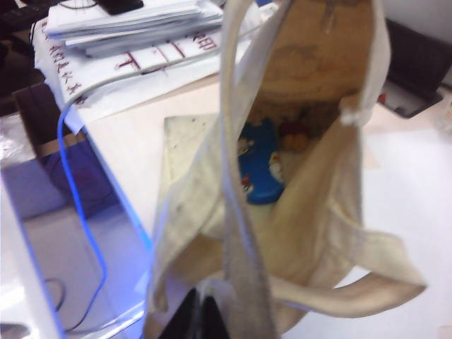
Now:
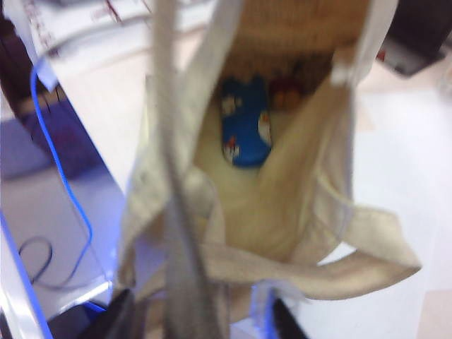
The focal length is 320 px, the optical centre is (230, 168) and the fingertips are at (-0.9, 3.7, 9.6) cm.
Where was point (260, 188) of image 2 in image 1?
[275, 224]
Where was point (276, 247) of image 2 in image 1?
[293, 277]
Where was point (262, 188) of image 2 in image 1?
[277, 223]
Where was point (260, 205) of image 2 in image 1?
[275, 239]
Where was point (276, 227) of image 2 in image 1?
[292, 259]
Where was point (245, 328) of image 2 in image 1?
out of view
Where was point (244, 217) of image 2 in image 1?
[262, 250]
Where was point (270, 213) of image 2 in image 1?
[285, 247]
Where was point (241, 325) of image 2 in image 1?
out of view
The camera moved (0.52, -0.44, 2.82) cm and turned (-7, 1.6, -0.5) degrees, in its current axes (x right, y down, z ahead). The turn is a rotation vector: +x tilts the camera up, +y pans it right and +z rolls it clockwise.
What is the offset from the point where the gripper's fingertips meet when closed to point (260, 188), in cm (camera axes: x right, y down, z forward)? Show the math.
Match in image 1: (275, 224)
Lens distortion: small
Corrected for the turn = (275, 224) rotated by (7, -1.6, 0.5) degrees = (265, 185)
Shift in x = 265 - 260 = 5 px, too small to triangulate
Estimated depth ≈ 35.8 cm
Right of the camera = (x - centre x) · depth / focal length = (260 - 230) · 35.8 / 320 = 3.4 cm
Down from the camera = (y - centre y) · depth / focal length = (188 - 168) · 35.8 / 320 = 2.2 cm
From the fingertips = (right, down, depth) - fingertips = (3.4, 2.2, 35.8) - (-0.9, 3.7, 9.6) = (4.3, -1.5, 26.2) cm
Between the fingers? no
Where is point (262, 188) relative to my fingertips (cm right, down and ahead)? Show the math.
Match in image 1: (277, 223)
Lens distortion: small
Corrected for the turn = (277, 223) rotated by (7, -1.6, 0.5) degrees = (267, 184)
Shift in x = 267 - 262 = 5 px, too small to triangulate
Estimated depth ≈ 35.4 cm
Right of the camera = (x - centre x) · depth / focal length = (262 - 230) · 35.4 / 320 = 3.5 cm
Down from the camera = (y - centre y) · depth / focal length = (188 - 168) · 35.4 / 320 = 2.2 cm
From the fingertips = (right, down, depth) - fingertips = (3.5, 2.2, 35.4) - (-0.9, 3.7, 9.6) = (4.4, -1.5, 25.8) cm
Between the fingers? no
